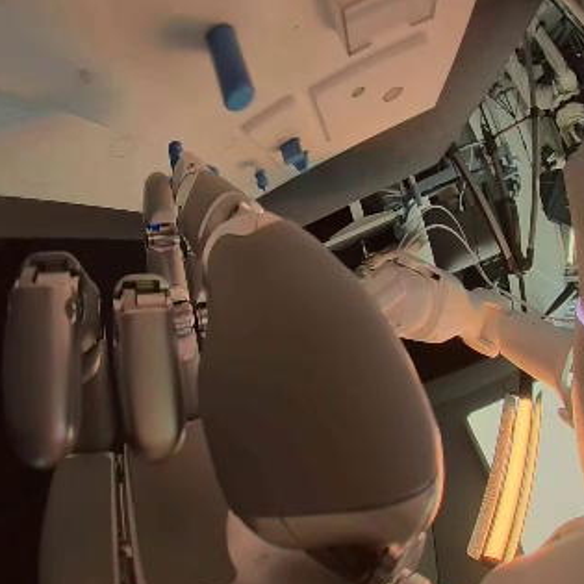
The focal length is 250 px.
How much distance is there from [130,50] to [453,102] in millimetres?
423

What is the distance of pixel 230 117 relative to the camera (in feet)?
0.600

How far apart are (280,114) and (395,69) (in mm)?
116

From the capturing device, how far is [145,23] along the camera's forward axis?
7.7 centimetres

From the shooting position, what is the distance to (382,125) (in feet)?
0.977

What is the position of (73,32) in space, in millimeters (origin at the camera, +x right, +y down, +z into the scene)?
(-97, -95, 58)

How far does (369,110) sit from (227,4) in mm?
200

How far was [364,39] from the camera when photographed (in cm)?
12.7

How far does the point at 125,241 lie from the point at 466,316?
60.7 centimetres

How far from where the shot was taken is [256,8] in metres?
0.100

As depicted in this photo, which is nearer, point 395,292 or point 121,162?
point 121,162

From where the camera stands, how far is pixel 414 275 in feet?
1.173

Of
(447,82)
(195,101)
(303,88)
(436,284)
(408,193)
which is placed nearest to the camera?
(195,101)

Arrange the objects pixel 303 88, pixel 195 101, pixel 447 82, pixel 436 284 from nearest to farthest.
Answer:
pixel 195 101 → pixel 303 88 → pixel 447 82 → pixel 436 284

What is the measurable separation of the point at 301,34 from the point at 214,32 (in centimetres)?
6.4

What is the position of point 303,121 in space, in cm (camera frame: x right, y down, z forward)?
(1.4, -13.3, 22.3)

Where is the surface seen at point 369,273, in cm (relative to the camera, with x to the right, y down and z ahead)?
(11.3, -2.0, 35.4)

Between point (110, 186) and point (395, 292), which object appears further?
point (395, 292)

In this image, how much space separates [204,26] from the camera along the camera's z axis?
9.6cm

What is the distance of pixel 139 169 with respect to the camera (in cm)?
18.8

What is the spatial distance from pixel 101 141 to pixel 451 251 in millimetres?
1725

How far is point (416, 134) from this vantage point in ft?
1.238

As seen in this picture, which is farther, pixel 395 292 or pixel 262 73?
pixel 395 292
